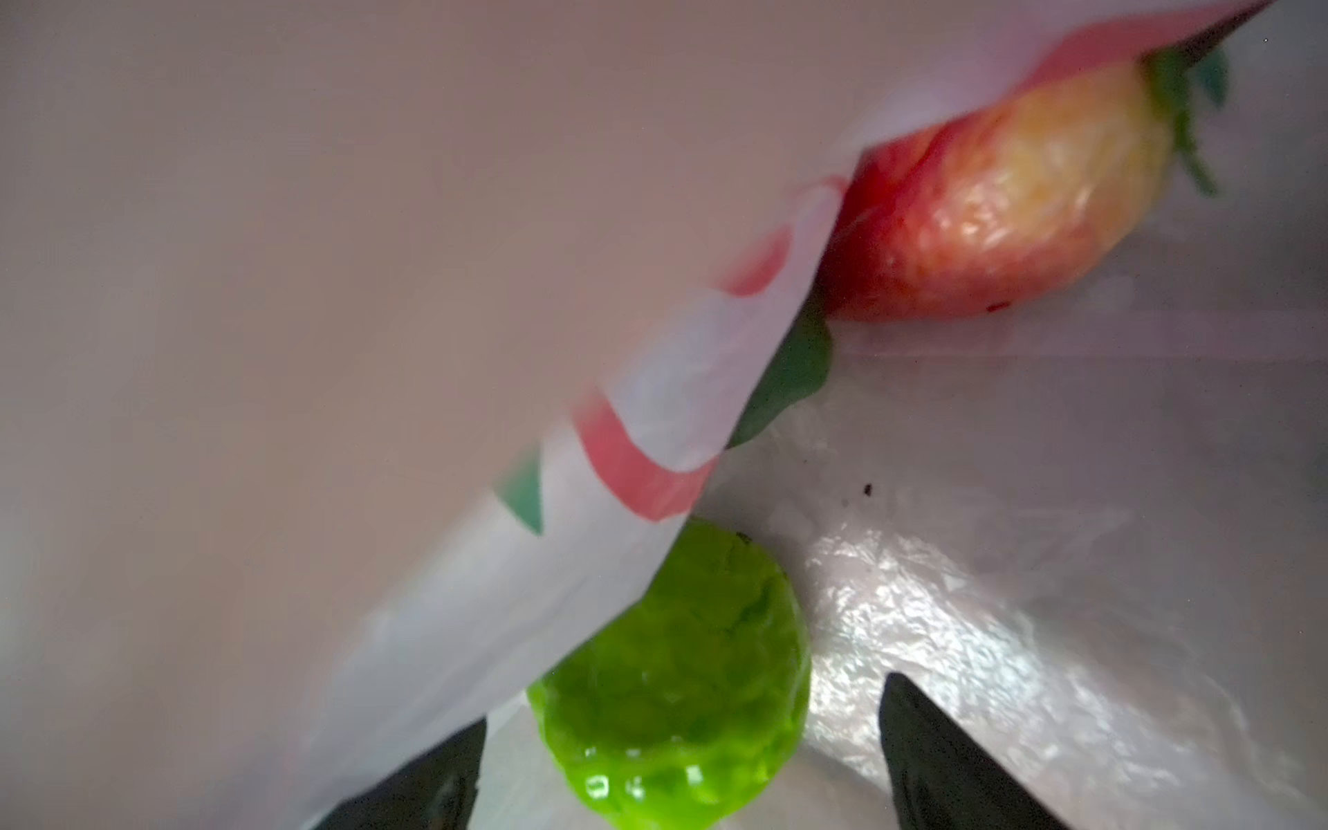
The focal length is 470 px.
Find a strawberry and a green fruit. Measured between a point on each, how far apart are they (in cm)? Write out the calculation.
Strawberry: at (989, 205), depth ≈ 8.4 cm
Green fruit: at (671, 710), depth ≈ 11.2 cm
Gap in the image plane ≈ 11.6 cm
Depth gap = 11.2 - 8.4 = 2.8 cm
Total distance = √(gap in the image plane² + depth gap²) = √(11.6² + 2.8²) = 11.9 cm
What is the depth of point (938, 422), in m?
0.13
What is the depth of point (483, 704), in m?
0.09
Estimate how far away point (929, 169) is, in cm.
8.8
